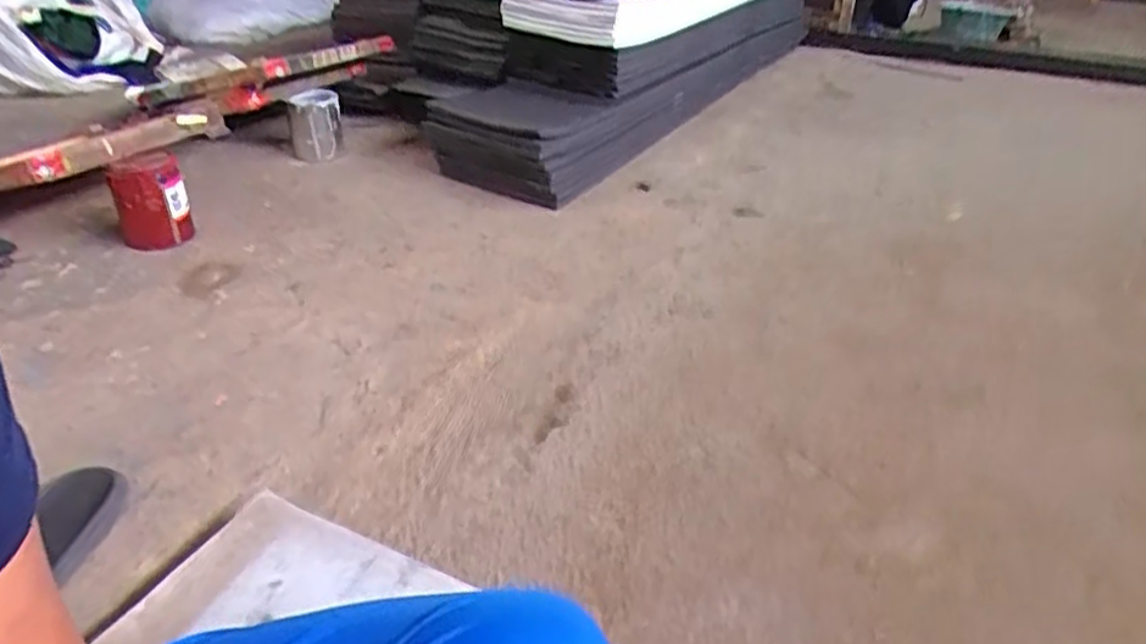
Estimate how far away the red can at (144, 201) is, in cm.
121.4
